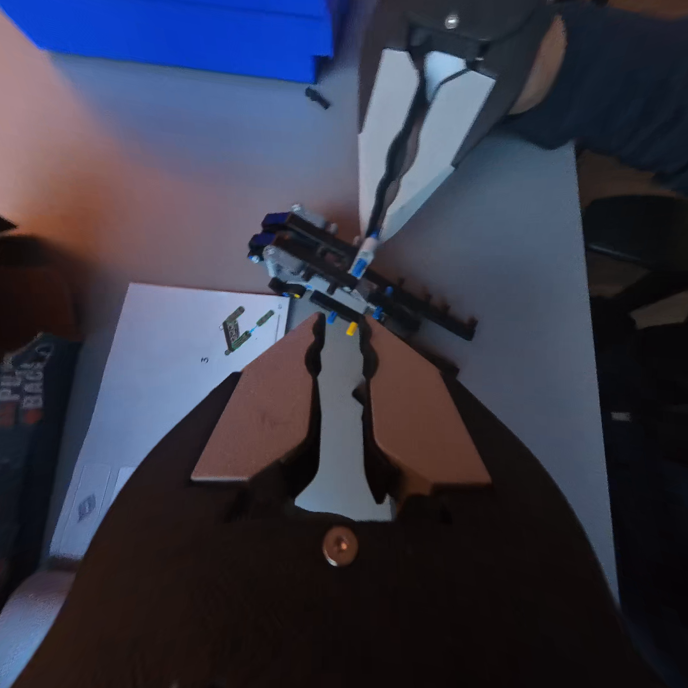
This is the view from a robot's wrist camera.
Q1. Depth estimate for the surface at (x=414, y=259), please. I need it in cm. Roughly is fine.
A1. 23 centimetres.

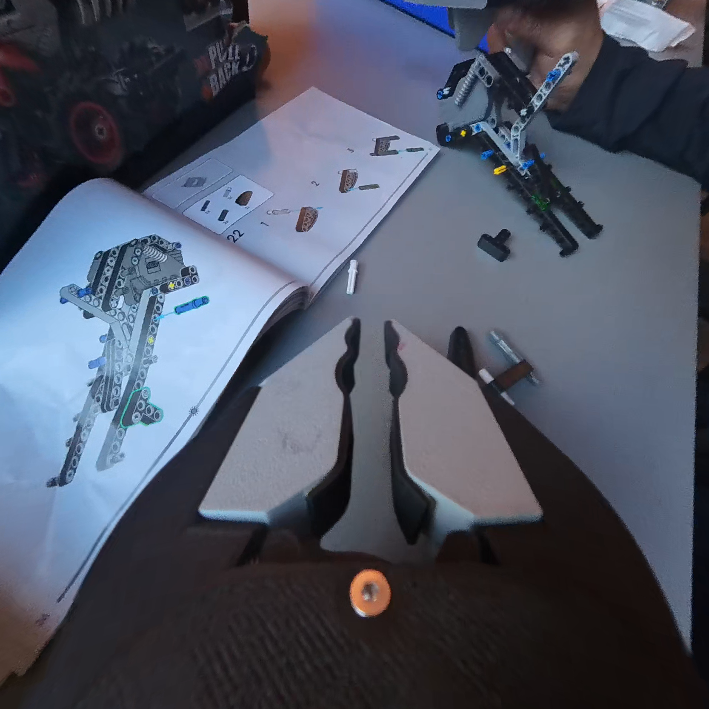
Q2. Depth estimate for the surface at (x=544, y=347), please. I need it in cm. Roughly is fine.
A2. 21 centimetres.

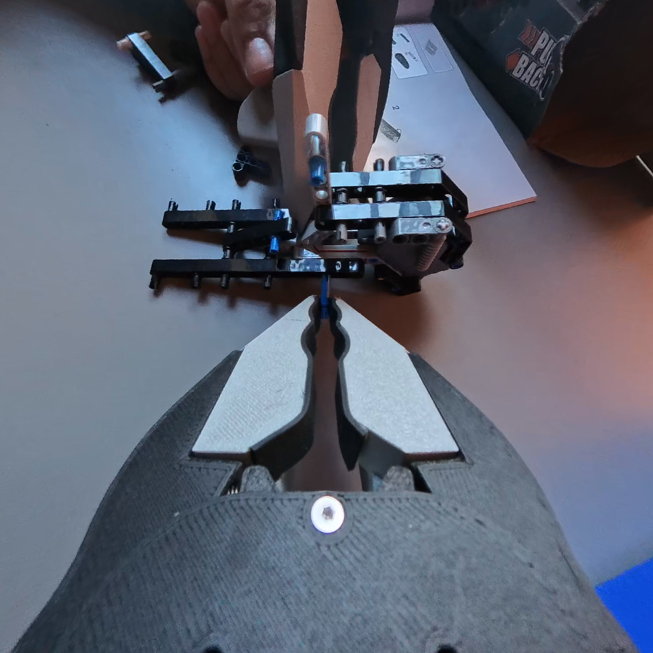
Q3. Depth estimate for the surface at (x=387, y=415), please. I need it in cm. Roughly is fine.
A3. 7 centimetres.

